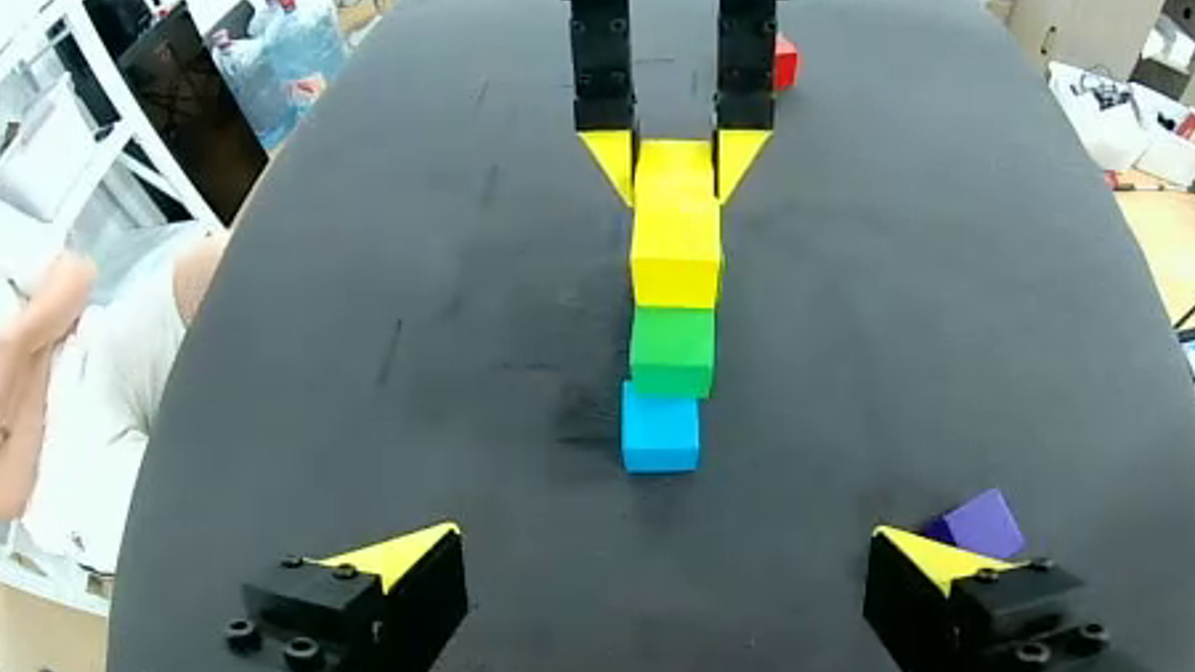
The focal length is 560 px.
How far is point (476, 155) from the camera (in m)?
0.35
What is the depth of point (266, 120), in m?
1.50
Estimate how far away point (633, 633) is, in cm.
20.4
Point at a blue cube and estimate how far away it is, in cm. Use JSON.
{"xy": [657, 426], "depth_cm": 21.9}
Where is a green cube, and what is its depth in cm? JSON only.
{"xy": [670, 338], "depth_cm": 20.5}
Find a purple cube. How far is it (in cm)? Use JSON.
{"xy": [983, 529], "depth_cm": 19.0}
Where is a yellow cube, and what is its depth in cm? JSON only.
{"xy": [675, 232], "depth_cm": 19.4}
